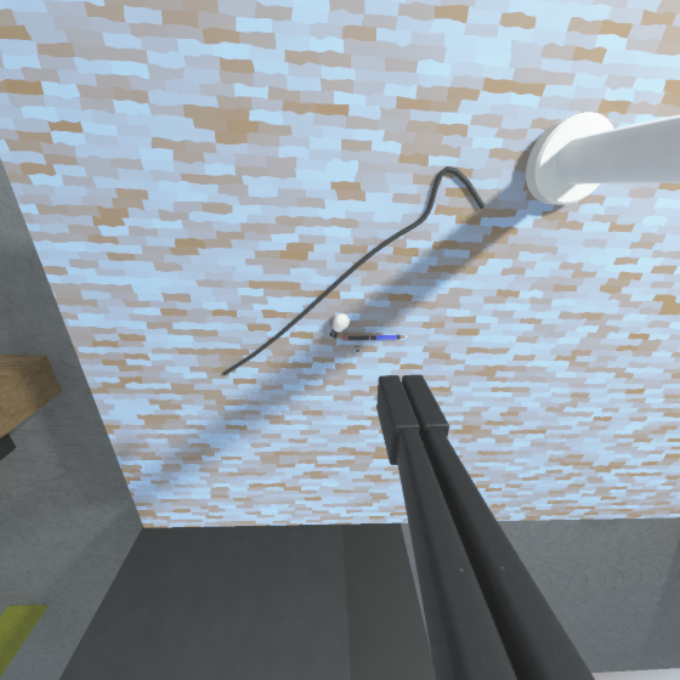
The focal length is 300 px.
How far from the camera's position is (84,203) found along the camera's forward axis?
345mm

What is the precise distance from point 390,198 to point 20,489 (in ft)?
8.001

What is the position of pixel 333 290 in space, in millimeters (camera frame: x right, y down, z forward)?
(-9, -67, 405)

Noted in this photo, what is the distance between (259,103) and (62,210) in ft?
0.859

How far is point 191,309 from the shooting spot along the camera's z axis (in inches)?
16.00

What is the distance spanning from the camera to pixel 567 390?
0.501 m

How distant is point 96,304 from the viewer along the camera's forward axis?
39.7 cm

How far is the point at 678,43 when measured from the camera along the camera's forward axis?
30.7cm

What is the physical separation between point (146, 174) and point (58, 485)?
2100 mm

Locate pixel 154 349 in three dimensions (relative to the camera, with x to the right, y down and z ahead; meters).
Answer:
(-0.270, 0.013, 0.430)

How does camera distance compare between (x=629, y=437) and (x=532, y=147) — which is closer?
(x=532, y=147)

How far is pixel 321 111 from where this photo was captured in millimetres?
317

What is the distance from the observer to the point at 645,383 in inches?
19.77

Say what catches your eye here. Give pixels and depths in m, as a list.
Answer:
- bulb (339,324): 0.403 m
- pencil (372,338): 0.432 m

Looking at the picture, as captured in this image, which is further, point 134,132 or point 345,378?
point 345,378

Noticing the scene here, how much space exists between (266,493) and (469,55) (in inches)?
27.89

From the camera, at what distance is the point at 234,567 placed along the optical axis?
1.012 m

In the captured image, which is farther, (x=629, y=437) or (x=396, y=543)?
(x=396, y=543)
